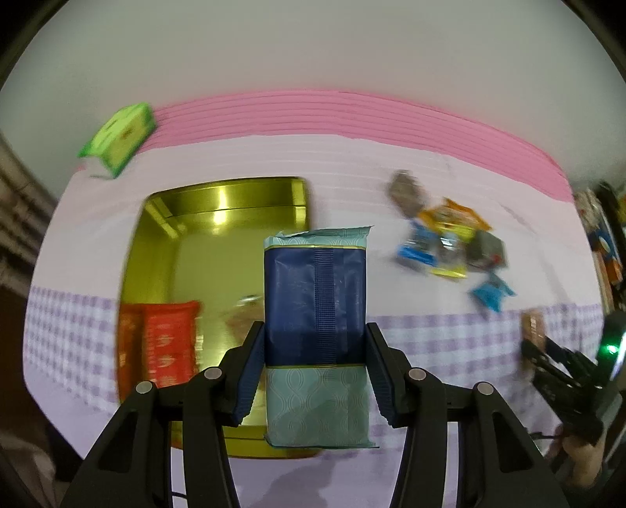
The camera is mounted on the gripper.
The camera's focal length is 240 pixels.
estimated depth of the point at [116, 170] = 264 millimetres
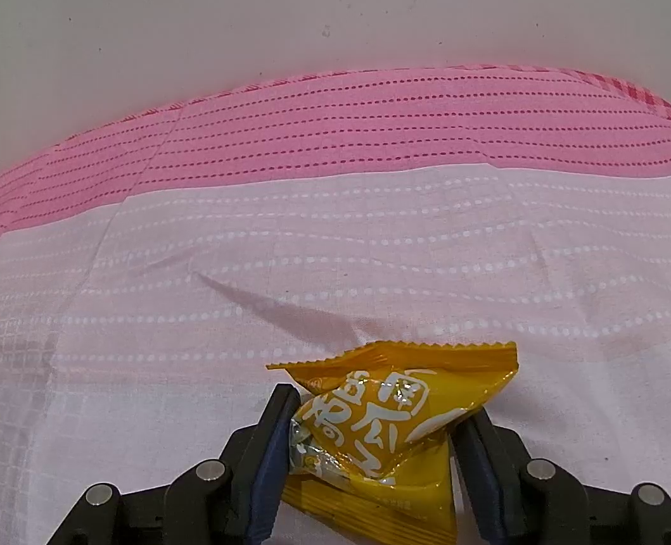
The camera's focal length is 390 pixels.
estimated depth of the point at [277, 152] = 257 millimetres
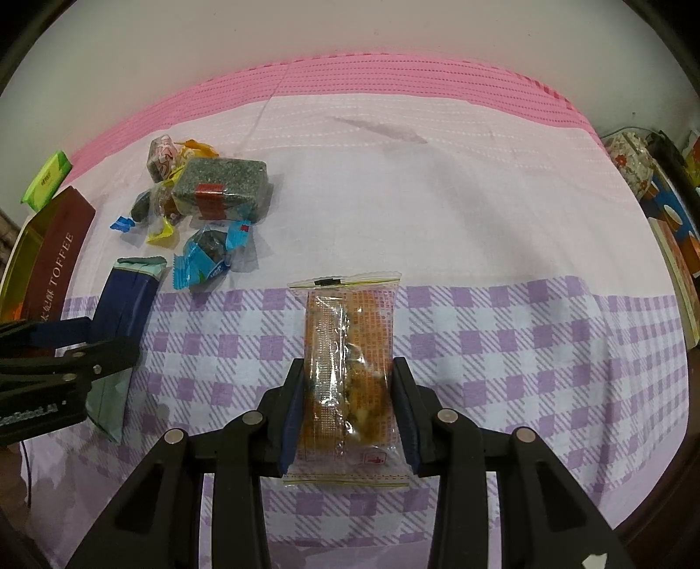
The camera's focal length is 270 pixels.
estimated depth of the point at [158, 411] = 122 millimetres
